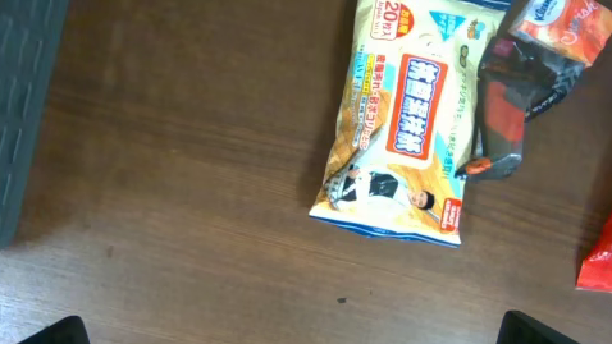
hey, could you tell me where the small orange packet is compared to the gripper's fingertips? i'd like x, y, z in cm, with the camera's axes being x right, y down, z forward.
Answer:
(23.5, -18.1, 26.4)
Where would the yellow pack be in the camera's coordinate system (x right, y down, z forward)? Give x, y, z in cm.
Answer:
(7.9, 0.4, 34.9)
